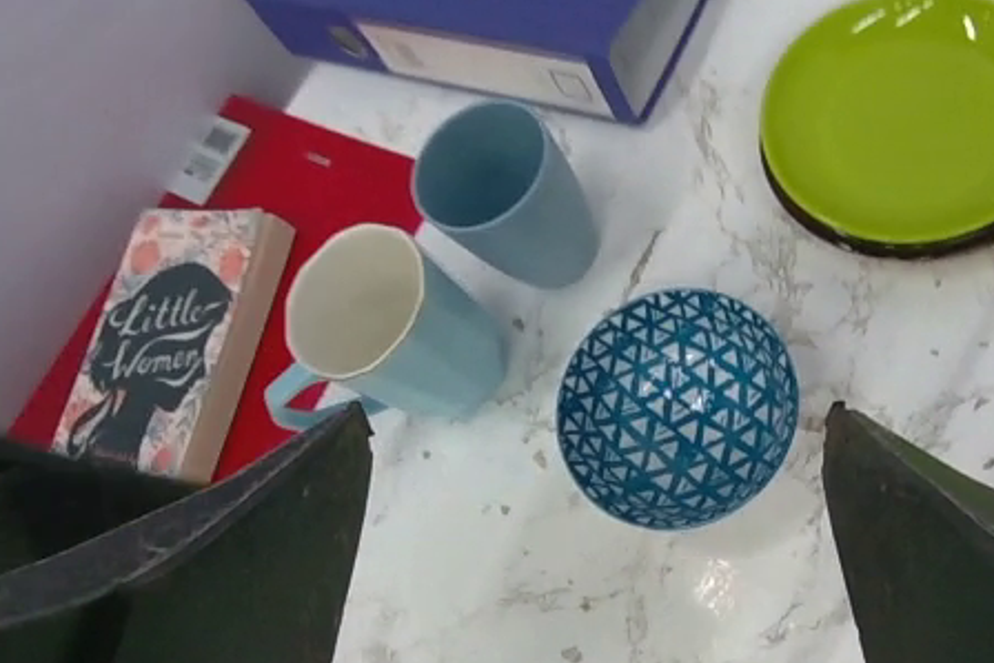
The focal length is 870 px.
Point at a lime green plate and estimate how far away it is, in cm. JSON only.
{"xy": [917, 111], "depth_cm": 45.4}
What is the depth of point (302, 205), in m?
0.626
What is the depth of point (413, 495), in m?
0.504
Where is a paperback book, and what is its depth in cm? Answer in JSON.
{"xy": [167, 333], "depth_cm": 58.7}
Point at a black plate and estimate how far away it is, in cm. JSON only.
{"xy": [926, 249], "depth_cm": 41.7}
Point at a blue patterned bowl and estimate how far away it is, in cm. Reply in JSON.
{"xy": [677, 406], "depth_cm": 45.6}
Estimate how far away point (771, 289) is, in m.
0.474
